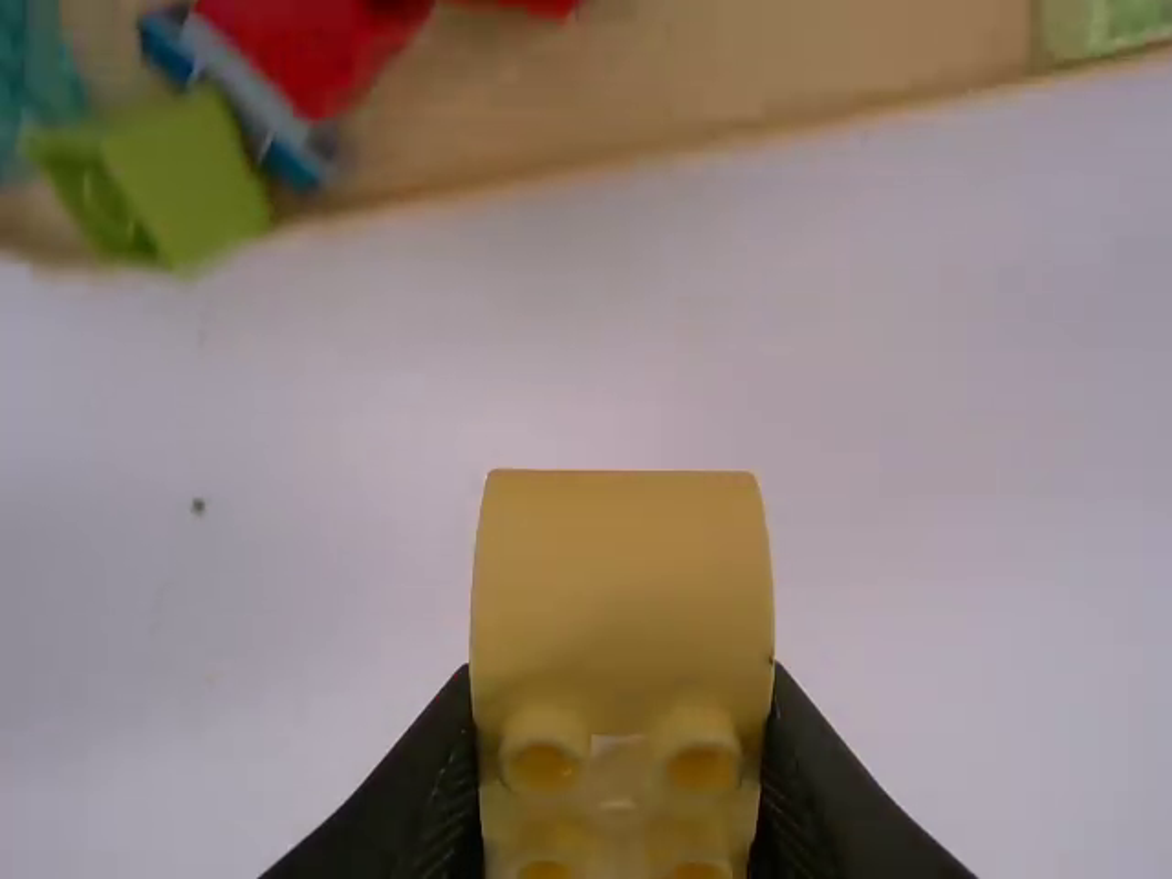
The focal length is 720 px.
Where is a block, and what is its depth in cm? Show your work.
Position in the image: (160, 187)
Edge pixels: (69, 211), (248, 163)
Apparent span = √((248 - 69)² + (211 - 163)²) = 185 px
Actual span ≈ 4.1 cm
Depth = focal length · actual span / apparent span = 720 · 4.1 / 185 = 16.0 cm
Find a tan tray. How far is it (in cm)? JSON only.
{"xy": [502, 96], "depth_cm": 18.2}
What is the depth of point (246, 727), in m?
0.24
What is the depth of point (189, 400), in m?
0.20
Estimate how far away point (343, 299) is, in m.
0.20
